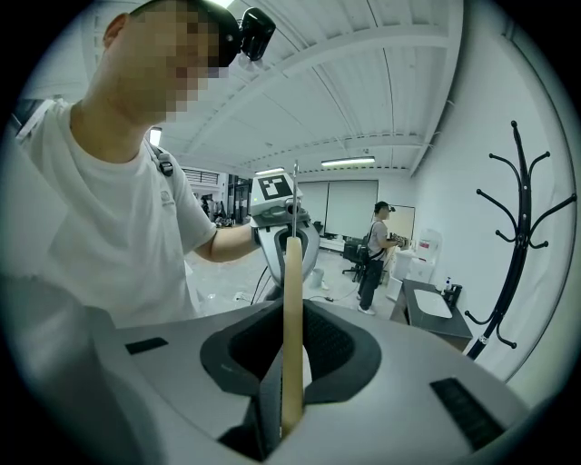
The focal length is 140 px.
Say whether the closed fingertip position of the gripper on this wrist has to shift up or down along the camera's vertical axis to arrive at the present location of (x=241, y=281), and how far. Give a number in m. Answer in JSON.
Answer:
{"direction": "down", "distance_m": 0.903}

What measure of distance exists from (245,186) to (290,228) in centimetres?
513.9

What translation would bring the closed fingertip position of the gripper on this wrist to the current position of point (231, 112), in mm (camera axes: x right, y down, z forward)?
(-886, -1810, 1424)

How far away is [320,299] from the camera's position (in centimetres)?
217.6

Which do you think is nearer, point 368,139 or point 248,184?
point 368,139

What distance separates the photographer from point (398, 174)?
3466 millimetres

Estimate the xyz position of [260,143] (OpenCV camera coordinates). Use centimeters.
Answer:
(-75.9, -212.4, 290.3)

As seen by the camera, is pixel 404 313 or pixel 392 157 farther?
pixel 392 157

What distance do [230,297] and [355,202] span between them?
14.813ft

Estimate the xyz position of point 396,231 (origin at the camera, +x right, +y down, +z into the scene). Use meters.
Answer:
(3.012, -0.009, 3.418)

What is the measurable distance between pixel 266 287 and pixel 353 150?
366.3cm

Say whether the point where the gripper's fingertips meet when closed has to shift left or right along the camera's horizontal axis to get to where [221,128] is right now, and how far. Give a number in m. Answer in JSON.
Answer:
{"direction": "left", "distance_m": 1.407}

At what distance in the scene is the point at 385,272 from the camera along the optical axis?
2953 mm

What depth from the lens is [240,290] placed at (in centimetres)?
216.6

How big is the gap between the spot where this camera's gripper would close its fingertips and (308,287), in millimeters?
2655

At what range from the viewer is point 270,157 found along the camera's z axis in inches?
147.12

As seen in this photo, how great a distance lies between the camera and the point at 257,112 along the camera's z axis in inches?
70.48

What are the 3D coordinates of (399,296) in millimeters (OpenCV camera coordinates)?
(1154, 701, 1164)

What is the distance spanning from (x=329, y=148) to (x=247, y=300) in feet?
11.25

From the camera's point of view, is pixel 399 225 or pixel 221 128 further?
pixel 399 225

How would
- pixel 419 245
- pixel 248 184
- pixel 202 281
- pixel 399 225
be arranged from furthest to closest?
pixel 248 184 → pixel 399 225 → pixel 202 281 → pixel 419 245

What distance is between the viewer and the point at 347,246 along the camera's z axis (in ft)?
9.72

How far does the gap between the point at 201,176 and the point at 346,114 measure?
526.6 centimetres

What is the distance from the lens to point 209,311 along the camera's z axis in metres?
1.58

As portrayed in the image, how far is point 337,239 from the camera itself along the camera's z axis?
4.91 m

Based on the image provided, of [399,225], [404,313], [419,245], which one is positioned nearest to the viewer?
[404,313]

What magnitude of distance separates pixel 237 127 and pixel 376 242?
10.350 ft
